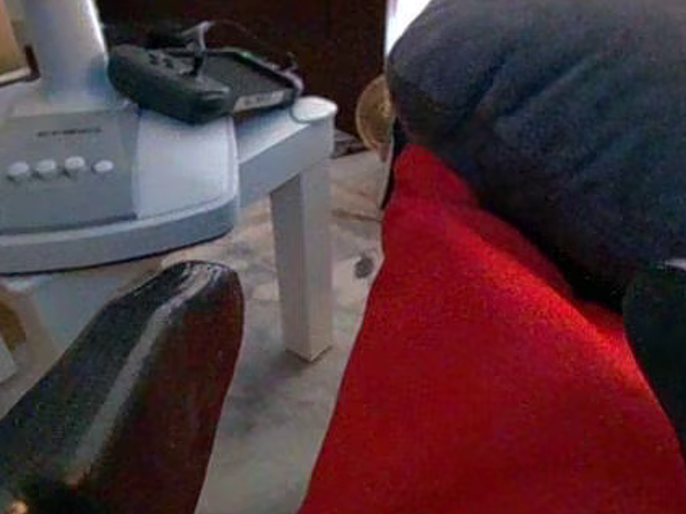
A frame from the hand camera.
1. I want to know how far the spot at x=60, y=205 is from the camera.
Approx. 45.9 cm
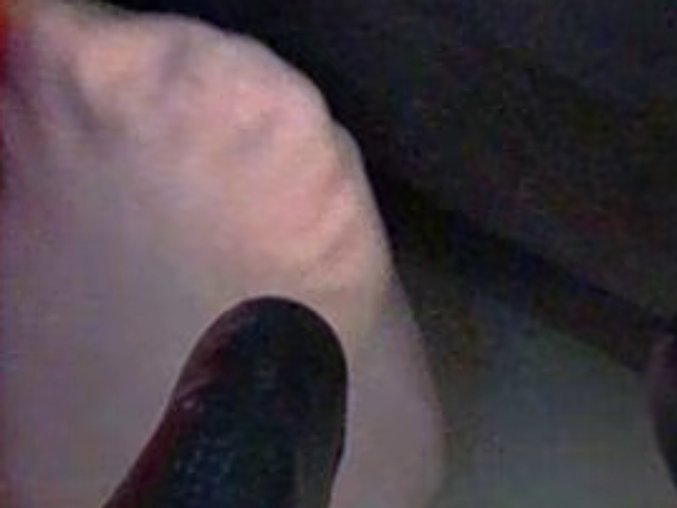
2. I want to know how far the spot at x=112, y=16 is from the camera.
Approx. 24.3 cm
